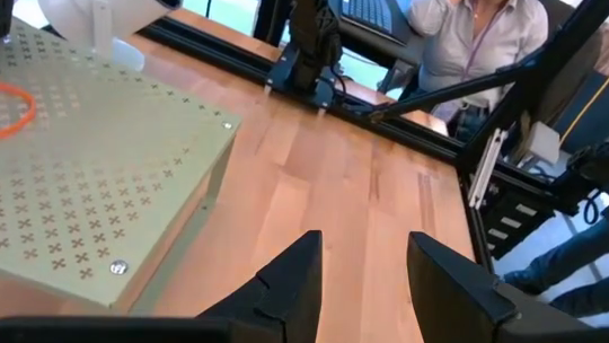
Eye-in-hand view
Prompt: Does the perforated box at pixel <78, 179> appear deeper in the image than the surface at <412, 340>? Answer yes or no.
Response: No

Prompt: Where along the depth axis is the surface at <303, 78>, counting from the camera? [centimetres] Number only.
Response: 67.7

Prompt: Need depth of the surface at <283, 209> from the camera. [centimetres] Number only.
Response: 49.7

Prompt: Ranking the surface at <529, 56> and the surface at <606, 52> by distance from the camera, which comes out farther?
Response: surface at <606, 52>

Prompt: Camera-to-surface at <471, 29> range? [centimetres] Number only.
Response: 107.5

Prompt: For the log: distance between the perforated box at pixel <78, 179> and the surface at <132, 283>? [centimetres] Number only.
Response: 8.9

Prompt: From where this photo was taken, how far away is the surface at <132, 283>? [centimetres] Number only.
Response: 23.4

